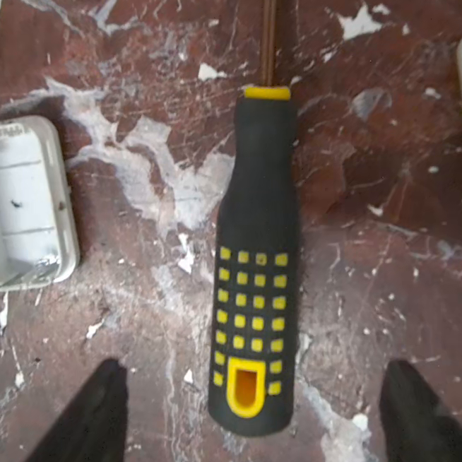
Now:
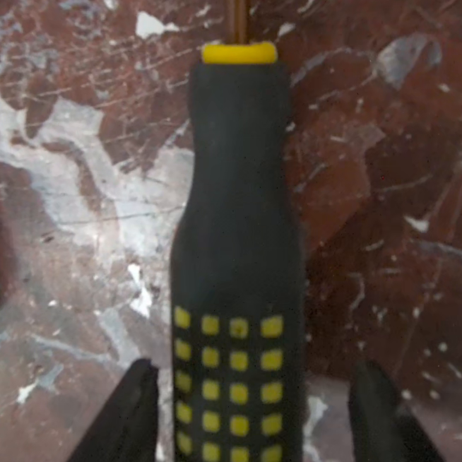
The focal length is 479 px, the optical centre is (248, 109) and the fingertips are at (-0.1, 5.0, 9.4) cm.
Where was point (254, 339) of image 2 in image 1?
[270, 267]
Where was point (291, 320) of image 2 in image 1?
[293, 259]
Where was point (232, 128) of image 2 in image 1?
[260, 138]
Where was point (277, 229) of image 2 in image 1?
[287, 202]
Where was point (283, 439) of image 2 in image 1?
[285, 335]
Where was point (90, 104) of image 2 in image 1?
[162, 121]
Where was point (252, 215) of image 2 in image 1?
[272, 191]
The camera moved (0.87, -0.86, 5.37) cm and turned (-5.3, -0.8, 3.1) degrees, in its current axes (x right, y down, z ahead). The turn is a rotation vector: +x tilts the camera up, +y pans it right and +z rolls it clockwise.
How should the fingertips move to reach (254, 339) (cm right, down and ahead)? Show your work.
Same point in image 1: (270, 267)
Lens distortion: small
With the camera's turn undone = (270, 267) rotated by (5.3, 0.8, -3.1) degrees = (283, 218)
Disparity in y = 218 - 339 = -121 px
Pixels from centre = 218 - 109 = 109 px
Depth = (focal length × move down - pixels from centre × move ahead) / disparity = (479 × (-0.86) - 109 × 5.37) / (-121) = (-411.94 - 585.33) / (-121) = -997.27 / (-121) = 8.2 cm
Right of the camera ≈ 0.1 cm
Down from the camera ≈ 3.7 cm
From the fingertips = (right, down, depth) - fingertips = (0.1, 3.7, 8.2) - (-0.1, 5.0, 9.4) = (0.2, -1.3, -1.2) cm
Between the fingers? maybe
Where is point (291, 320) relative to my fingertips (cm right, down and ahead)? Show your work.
Same point in image 1: (293, 259)
Lens distortion: small
With the camera's turn undone = (293, 259) rotated by (5.3, 0.8, -3.1) degrees = (305, 209)
Disparity in y = 209 - 320 = -111 px
Pixels from centre = 209 - 109 = 100 px
Depth = (focal length × move down - pixels from centre × move ahead) / disparity = (479 × (-0.86) - 100 × 5.37) / (-111) = (-411.94 - 537) / (-111) = -948.94 / (-111) = 8.5 cm
Right of the camera ≈ 0.8 cm
Down from the camera ≈ 3.5 cm
From the fingertips = (right, down, depth) - fingertips = (0.8, 3.5, 8.5) - (-0.1, 5.0, 9.4) = (0.9, -1.5, -0.9) cm
Between the fingers? maybe
